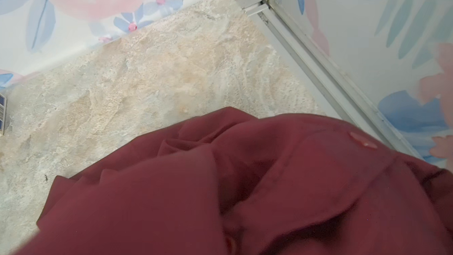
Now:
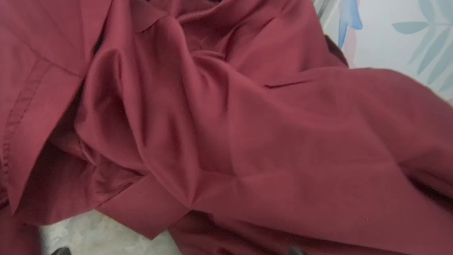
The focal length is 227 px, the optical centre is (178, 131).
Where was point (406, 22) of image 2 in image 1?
out of view
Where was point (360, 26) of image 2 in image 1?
out of view
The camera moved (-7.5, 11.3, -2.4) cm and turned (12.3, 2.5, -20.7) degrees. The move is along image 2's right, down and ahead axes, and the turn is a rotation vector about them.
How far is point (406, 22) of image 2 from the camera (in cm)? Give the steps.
Same point in image 1: out of view, so can't triangulate
Depth by eye ~ 28.1 cm
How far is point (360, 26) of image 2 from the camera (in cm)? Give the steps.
Same point in image 1: out of view, so can't triangulate
Depth by eye ~ 34.5 cm
